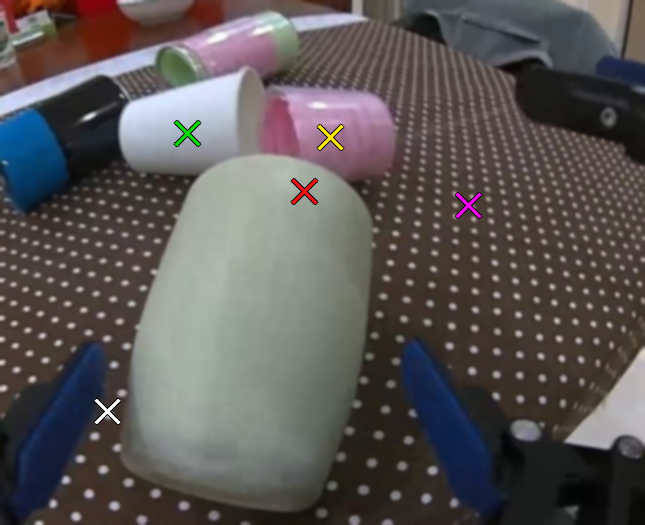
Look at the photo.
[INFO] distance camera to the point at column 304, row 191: 5 inches.
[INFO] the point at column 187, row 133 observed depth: 9 inches.
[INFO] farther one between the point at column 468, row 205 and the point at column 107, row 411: The point at column 468, row 205.
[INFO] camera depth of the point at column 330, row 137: 9 inches.
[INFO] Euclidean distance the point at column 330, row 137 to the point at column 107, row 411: 7 inches.
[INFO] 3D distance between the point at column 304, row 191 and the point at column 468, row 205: 6 inches.
